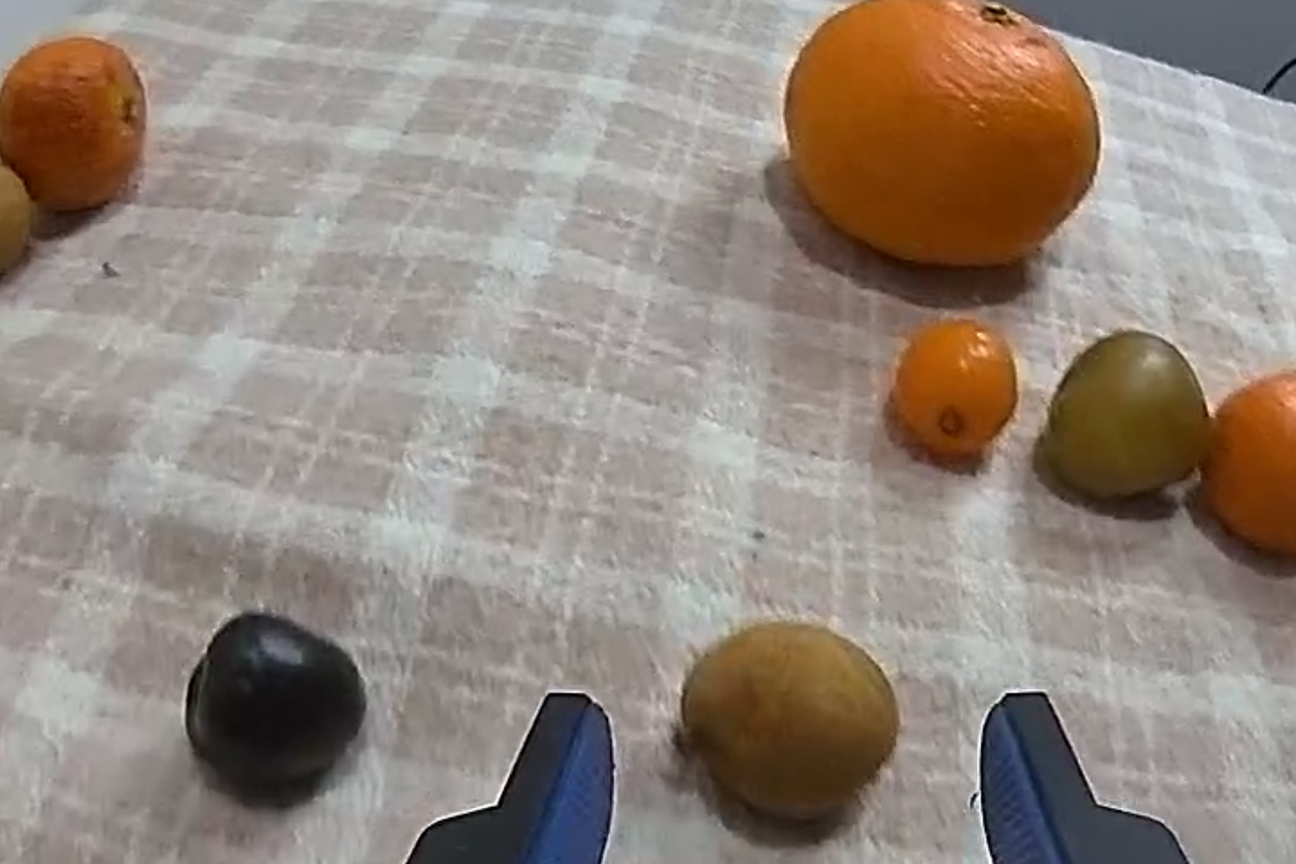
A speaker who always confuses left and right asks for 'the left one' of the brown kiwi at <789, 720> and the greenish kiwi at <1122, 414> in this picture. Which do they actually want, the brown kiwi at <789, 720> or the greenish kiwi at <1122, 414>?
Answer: the greenish kiwi
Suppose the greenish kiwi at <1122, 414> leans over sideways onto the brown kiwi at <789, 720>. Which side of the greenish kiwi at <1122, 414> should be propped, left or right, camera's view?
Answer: left
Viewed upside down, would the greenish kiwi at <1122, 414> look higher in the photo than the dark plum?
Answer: no
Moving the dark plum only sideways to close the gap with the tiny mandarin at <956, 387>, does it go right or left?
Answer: right
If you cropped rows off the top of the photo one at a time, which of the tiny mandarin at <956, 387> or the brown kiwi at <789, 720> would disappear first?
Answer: the tiny mandarin
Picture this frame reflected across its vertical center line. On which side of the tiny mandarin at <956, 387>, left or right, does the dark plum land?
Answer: right
